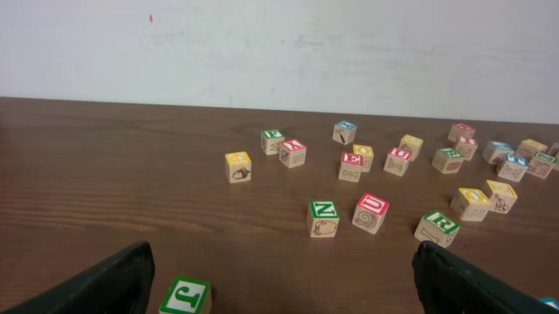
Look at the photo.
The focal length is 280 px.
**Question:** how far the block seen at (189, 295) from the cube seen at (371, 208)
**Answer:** 20.7 cm.

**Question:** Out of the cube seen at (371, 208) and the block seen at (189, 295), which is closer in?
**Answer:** The block.

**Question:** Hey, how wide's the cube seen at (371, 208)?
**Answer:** 3.2 cm.

